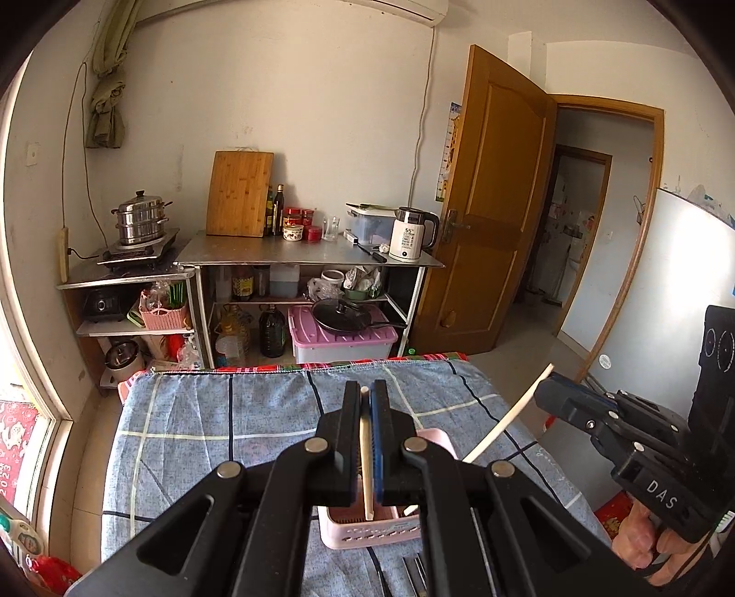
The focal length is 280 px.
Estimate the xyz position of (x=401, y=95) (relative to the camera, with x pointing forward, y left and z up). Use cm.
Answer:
(121.8, -21.2, 123.6)

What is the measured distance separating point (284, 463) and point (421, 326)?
5.269 ft

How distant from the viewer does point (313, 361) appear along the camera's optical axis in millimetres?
1328

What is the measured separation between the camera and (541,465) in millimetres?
395

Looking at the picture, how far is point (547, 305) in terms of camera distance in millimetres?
3267

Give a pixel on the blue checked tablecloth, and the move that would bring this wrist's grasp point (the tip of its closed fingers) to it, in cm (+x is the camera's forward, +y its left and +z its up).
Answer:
(193, 413), offset (27.3, 29.2, -13.4)

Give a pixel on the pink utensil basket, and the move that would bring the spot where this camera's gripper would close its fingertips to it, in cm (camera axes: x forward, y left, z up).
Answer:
[368,528], offset (10.6, -0.5, -18.9)

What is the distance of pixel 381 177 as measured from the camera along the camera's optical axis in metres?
1.453

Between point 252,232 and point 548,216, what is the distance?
3.330 m

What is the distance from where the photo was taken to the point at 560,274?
3297 millimetres

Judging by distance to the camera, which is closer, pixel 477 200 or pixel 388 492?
pixel 388 492

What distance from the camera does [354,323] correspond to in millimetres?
1358

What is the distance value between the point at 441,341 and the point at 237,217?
1401mm

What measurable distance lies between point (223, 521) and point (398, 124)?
170.5cm

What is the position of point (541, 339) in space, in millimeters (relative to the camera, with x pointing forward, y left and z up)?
(2393, -1758, -233)

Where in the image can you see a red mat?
[10,455]

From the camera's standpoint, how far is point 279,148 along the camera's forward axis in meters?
1.203

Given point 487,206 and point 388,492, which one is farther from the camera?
point 487,206

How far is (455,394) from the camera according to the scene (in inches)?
22.19

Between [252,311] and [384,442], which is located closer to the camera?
[384,442]
